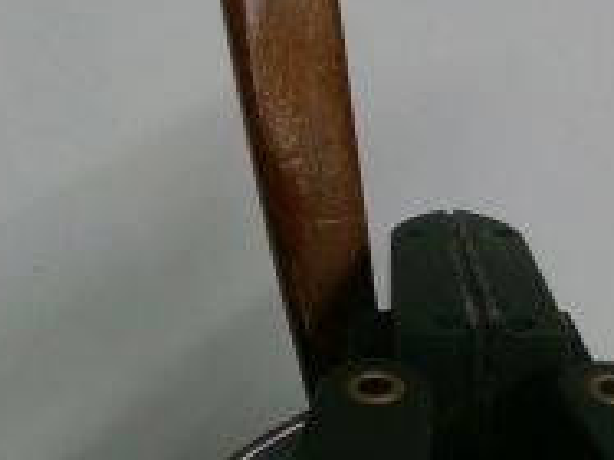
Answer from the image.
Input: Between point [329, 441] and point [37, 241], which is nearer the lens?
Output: point [329, 441]
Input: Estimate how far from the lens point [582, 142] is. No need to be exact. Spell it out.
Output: nineteen centimetres
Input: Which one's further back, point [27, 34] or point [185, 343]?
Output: point [27, 34]
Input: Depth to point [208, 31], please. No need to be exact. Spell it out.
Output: twenty centimetres
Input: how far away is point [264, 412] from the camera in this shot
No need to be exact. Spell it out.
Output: sixteen centimetres
